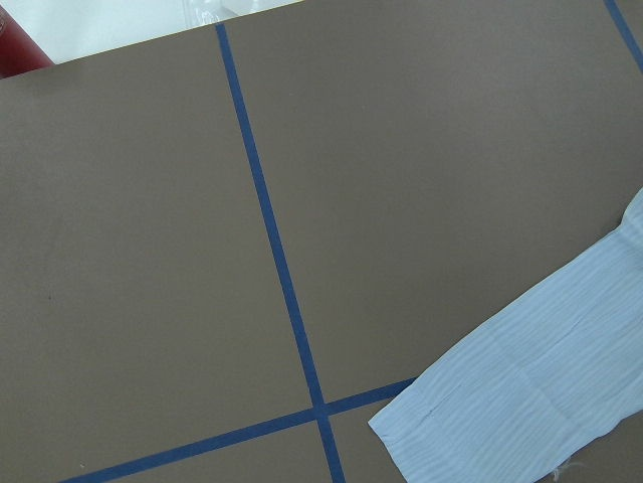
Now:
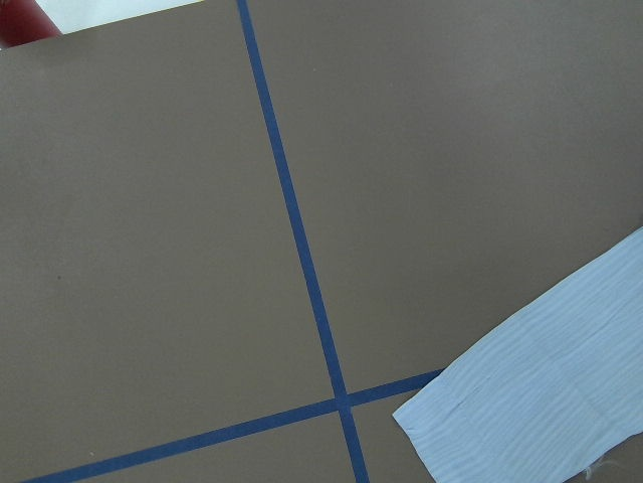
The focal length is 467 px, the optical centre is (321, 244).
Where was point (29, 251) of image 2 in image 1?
[22, 273]
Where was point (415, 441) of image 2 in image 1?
[390, 447]
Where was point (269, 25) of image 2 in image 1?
[247, 53]
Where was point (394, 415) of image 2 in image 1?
[369, 422]
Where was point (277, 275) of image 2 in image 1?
[257, 291]
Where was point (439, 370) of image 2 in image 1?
[413, 379]
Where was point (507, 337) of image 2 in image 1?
[477, 345]
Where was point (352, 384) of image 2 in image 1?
[329, 394]
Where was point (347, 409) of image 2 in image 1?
[324, 417]
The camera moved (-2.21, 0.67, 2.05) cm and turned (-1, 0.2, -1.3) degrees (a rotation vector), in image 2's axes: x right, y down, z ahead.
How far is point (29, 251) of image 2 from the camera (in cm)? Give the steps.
Match in image 1: (22, 273)
Lens distortion: small
Corrected for the turn = (22, 273) rotated by (1, -0.2, 1.3) degrees = (19, 258)
Shift in x = 19 - 29 = -10 px
Pixels from centre = 19 - 321 = -302 px
Depth = (focal length * move right - pixels from centre * move ahead) / shift = (467 * (-2.21) - (-302) * 2.05) / (-10) = (-1032.07 - (-619.1)) / (-10) = -412.97 / (-10) = 41.3 cm
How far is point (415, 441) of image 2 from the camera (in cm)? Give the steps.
Match in image 1: (390, 447)
Lens distortion: small
Corrected for the turn = (390, 447) rotated by (1, -0.2, 1.3) degrees = (383, 439)
Shift in x = 383 - 415 = -32 px
Pixels from centre = 383 - 321 = 62 px
Depth = (focal length * move right - pixels from centre * move ahead) / shift = (467 * (-2.21) - 62 * 2.05) / (-32) = (-1032.07 - 127.1) / (-32) = -1159.17 / (-32) = 36.2 cm
